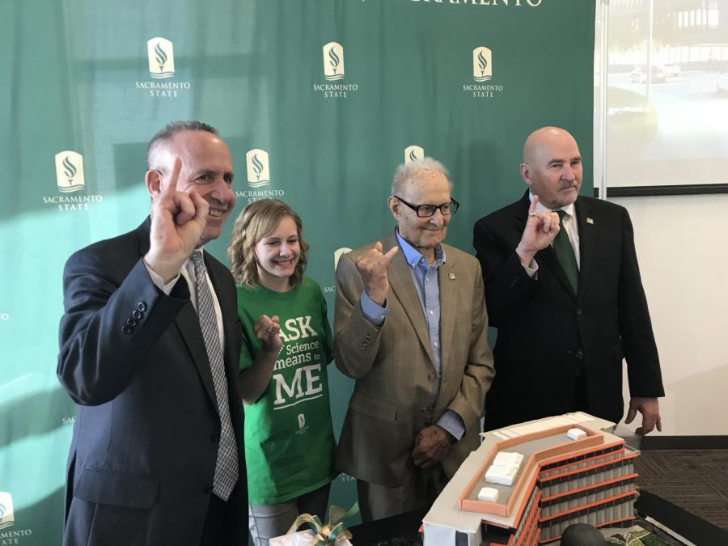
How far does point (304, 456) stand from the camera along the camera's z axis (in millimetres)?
2096

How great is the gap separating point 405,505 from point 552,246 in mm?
1163

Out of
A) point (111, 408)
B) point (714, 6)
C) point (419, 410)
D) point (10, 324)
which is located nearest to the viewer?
point (111, 408)

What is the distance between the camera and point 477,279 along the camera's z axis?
2.30 m

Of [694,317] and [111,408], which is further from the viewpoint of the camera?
[694,317]

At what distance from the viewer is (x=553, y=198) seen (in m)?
2.50

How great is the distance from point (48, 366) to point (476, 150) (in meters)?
2.30

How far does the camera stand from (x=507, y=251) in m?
2.47

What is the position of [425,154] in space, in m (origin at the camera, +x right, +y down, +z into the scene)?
(0.31, -0.60, 3.05)

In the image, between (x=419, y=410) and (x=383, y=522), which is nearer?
(x=383, y=522)

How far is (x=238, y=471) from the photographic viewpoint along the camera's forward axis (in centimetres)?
162

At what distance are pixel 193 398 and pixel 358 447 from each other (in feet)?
2.93

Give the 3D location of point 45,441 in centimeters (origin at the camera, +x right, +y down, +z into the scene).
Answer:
(-147, 78, 279)

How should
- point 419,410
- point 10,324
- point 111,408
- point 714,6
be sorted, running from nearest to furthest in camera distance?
1. point 111,408
2. point 419,410
3. point 10,324
4. point 714,6

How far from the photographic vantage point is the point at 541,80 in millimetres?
3074

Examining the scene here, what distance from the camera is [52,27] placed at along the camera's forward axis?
265 centimetres

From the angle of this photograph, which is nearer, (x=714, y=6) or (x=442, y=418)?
(x=442, y=418)

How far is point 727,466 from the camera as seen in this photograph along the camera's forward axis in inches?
158

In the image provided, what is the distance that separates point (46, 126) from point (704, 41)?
402 cm

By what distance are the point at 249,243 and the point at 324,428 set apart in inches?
28.4

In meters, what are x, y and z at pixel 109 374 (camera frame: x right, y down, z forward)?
(-0.48, 0.19, 1.14)

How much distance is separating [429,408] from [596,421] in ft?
2.48

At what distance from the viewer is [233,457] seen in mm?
1598
